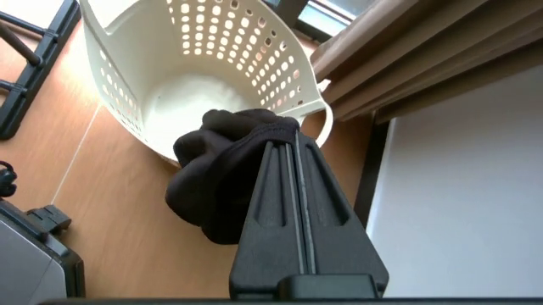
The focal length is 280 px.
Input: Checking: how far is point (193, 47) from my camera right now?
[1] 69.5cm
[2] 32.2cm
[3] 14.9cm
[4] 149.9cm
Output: 1
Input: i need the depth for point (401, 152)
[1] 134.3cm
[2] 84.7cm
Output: 2
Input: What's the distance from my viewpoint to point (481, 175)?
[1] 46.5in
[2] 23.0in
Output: 2
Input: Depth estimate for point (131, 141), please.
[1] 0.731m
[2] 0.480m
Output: 1
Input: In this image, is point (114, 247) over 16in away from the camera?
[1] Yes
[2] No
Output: 1
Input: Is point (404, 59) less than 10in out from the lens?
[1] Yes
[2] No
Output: 2
